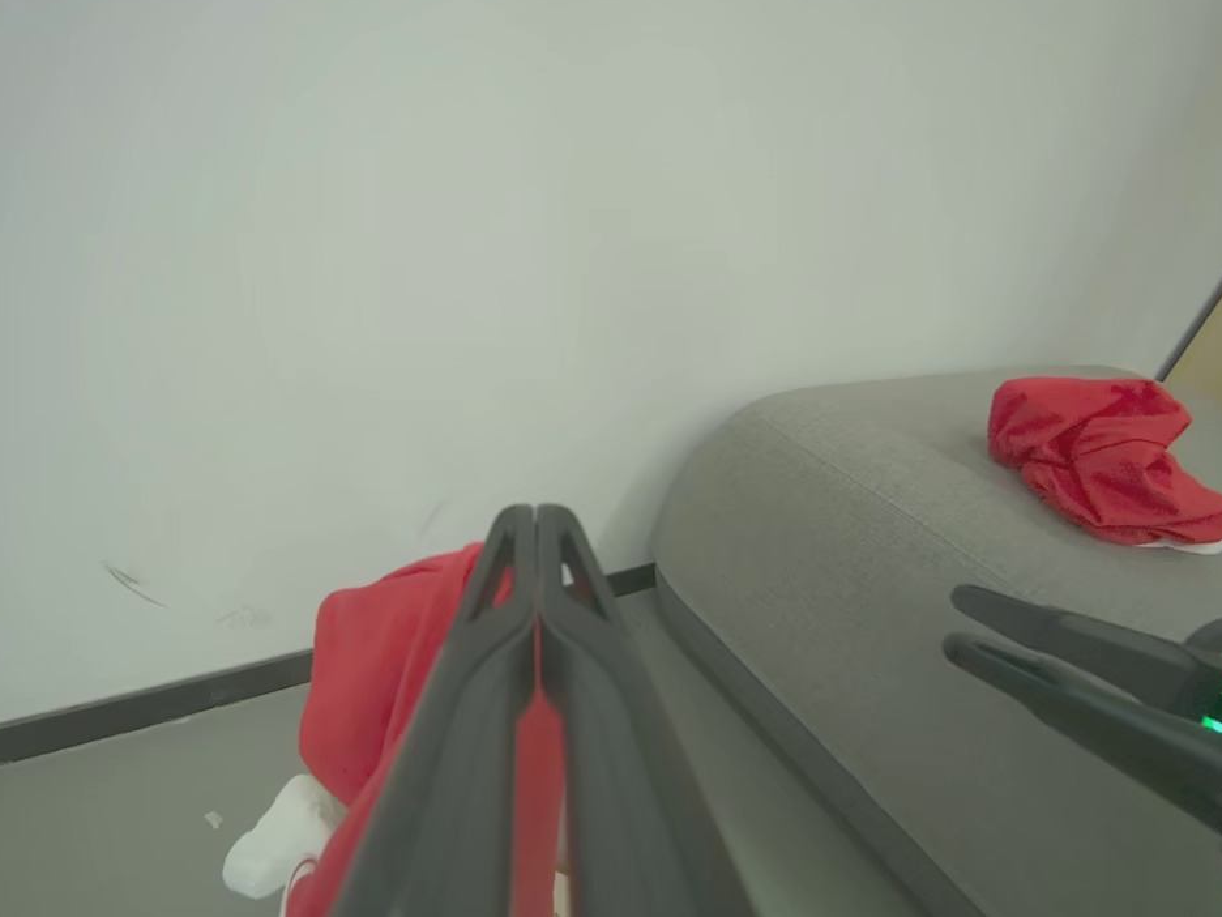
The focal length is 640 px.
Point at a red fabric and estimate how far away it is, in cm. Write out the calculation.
Position in the image: (1084, 434)
Edge pixels: (1113, 380), (1113, 541)
Size in the image = 541 - 380 = 161 px
Actual size ≈ 12.1 cm
Distance from the camera = focal length * actual size / size in the image = 640 * 12.1 / 161 = 48.1 cm
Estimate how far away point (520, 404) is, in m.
0.58
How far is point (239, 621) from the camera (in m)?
0.56
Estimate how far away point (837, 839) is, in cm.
61.0
